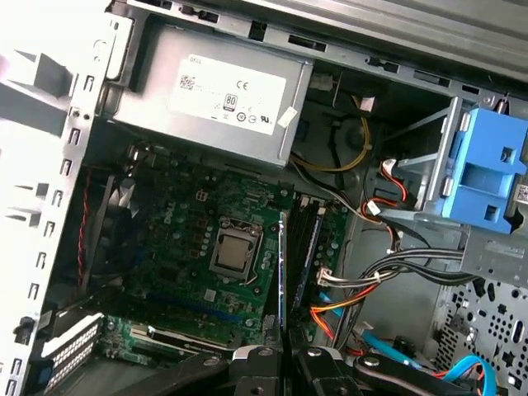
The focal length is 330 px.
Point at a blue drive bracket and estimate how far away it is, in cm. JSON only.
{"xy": [484, 162], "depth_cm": 22.7}
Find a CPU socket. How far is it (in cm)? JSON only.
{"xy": [237, 245], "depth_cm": 37.6}
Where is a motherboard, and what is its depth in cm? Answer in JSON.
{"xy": [199, 293], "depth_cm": 38.1}
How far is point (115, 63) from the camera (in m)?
0.224
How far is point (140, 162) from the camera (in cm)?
33.3
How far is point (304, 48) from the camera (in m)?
0.228
